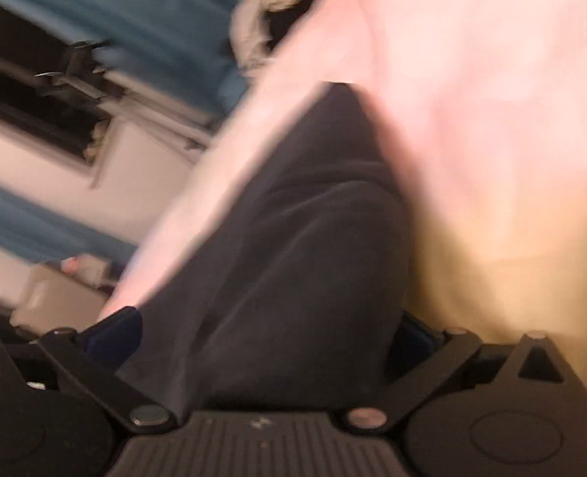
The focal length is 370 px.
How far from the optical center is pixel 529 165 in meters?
0.11

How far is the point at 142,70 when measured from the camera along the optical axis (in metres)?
1.18

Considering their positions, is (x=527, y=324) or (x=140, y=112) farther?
(x=140, y=112)

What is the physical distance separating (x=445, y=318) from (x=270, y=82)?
0.34 meters

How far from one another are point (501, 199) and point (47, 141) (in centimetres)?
195.7

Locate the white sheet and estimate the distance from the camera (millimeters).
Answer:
(489, 101), 136 millimeters

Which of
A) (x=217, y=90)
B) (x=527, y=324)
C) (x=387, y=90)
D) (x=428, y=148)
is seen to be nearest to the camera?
(x=527, y=324)

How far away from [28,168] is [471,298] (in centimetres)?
199.3

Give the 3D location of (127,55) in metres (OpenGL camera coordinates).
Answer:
(-0.615, 0.688, -1.158)

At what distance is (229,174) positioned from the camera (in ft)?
1.26

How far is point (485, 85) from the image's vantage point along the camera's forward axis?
141 millimetres

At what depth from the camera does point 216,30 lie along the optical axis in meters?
1.21

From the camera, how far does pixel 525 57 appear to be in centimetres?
12.5

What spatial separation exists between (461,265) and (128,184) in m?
1.78

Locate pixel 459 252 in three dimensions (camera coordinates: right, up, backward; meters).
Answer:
(0.063, -0.006, -0.130)

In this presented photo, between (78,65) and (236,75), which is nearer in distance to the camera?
(78,65)

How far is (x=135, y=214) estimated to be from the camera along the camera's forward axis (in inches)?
70.17

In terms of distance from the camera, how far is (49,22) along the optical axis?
963mm
